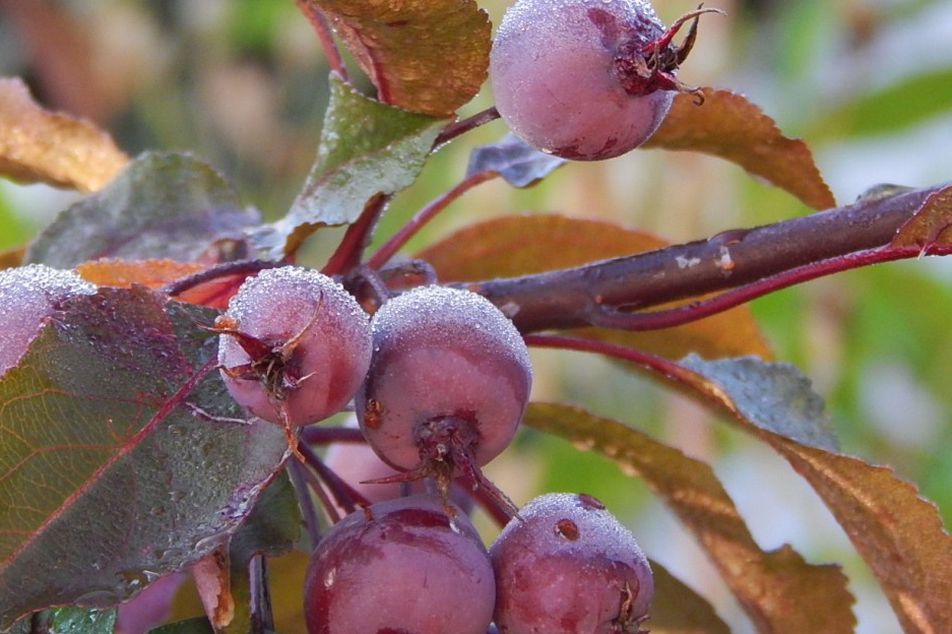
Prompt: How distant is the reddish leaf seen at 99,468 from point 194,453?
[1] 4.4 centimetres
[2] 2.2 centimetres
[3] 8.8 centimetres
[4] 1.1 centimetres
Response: 4

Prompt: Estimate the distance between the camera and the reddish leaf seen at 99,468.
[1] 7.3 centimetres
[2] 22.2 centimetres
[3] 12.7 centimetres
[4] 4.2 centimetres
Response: 2

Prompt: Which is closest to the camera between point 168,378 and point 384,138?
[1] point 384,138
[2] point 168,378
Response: 2

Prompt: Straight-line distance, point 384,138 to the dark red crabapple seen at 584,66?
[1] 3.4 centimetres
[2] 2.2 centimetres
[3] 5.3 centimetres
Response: 1

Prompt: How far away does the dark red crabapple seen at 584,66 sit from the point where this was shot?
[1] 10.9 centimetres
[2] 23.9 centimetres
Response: 2

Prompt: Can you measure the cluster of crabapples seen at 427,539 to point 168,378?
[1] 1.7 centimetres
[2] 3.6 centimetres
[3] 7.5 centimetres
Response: 2

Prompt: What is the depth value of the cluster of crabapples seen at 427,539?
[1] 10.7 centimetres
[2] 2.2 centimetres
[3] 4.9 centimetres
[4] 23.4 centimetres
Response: 4

